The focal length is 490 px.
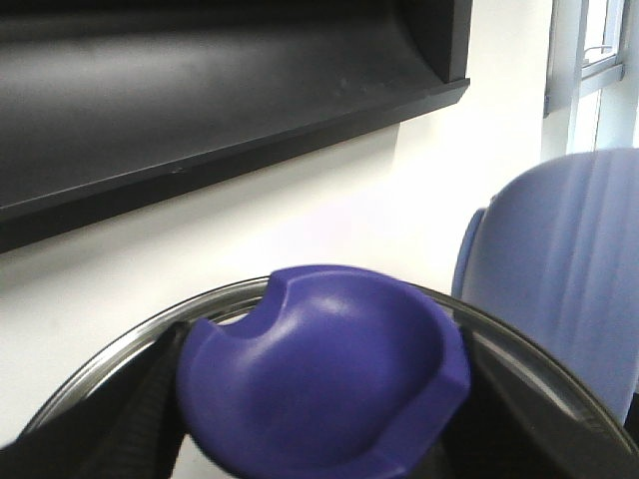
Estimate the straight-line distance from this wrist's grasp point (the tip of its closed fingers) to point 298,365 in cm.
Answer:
1.2

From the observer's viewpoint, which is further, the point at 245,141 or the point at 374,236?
the point at 374,236

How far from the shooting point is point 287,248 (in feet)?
1.436

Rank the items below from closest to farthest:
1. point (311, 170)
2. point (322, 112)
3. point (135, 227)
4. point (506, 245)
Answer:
point (506, 245) < point (135, 227) < point (322, 112) < point (311, 170)

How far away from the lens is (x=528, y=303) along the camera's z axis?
0.661 ft

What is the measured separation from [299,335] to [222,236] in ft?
0.929

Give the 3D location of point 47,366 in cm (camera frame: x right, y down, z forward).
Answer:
(-16.8, 9.0, 30.6)

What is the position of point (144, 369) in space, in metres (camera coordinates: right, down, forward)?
(-0.031, 0.026, 0.087)

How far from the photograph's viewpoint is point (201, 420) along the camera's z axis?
0.289 ft

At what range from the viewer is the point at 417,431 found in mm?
82

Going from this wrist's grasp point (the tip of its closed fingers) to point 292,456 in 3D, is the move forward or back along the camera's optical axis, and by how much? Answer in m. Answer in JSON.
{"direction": "back", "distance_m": 0.027}

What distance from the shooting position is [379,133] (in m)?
0.502

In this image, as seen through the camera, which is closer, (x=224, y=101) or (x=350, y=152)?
(x=224, y=101)

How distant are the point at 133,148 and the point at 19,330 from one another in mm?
131

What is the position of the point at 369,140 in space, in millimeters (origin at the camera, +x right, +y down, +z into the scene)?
(50, -80, 494)

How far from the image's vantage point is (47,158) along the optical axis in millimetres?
233

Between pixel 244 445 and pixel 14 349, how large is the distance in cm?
26.3

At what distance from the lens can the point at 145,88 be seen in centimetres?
27.6

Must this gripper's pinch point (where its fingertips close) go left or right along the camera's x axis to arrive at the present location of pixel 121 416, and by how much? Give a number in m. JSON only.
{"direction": "left", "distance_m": 0.029}

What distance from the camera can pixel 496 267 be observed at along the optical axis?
0.221 meters

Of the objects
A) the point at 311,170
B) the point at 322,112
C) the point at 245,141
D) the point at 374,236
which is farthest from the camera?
the point at 374,236

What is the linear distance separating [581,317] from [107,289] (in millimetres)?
274

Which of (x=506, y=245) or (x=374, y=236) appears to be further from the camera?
(x=374, y=236)

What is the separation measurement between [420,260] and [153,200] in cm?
41.2

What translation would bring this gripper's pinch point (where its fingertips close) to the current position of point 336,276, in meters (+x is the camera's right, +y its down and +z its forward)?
(0.005, -0.019, 0.004)

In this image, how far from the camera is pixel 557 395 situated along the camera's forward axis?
139 mm

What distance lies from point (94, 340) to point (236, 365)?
0.261 metres
